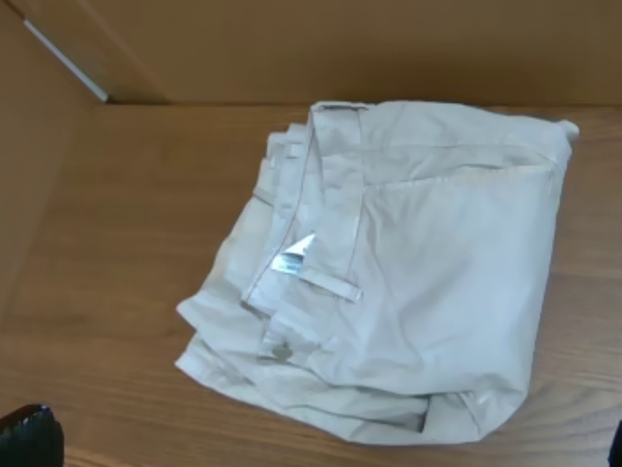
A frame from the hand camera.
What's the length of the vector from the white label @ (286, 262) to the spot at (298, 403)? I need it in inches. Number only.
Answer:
4.5
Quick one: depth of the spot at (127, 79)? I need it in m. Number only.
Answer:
0.656
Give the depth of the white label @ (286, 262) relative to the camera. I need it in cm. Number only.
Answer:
48.3
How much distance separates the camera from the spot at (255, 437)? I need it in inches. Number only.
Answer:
19.3
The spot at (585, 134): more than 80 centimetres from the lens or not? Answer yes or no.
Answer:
No
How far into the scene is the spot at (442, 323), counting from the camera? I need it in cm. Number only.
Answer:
42.3
